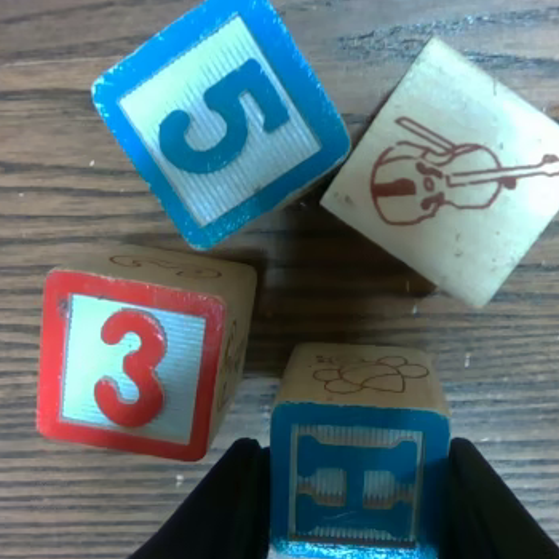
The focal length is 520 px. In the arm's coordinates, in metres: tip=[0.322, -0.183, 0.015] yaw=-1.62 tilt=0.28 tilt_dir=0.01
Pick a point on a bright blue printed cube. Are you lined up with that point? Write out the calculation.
Bright blue printed cube: at (214, 107)
Where the gripper would land: (333, 470)
Gap right in the image ≈ -0.018 m
Gap up in the image ≈ 0.062 m
Image right, in the arm's axes = (cos(yaw), sin(yaw)) = (cos(-1.62), sin(-1.62)) = (-0.049, -0.999)
Image up, in the arm's axes = (-sin(yaw), cos(yaw)) = (0.999, -0.049)
Move = gap right × image right + gap up × image up = -0.018 × (-0.049, -0.999) + 0.062 × (0.999, -0.049) = (0.063, 0.015) m
Target = tip + move = (0.322, -0.183) + (0.063, 0.015) = (0.385, -0.168) m
Length of the move = √(0.063² + 0.015²) = 0.065 m
Lined up (within 0.02 m)? 0.065 ≥ 0.02, so no
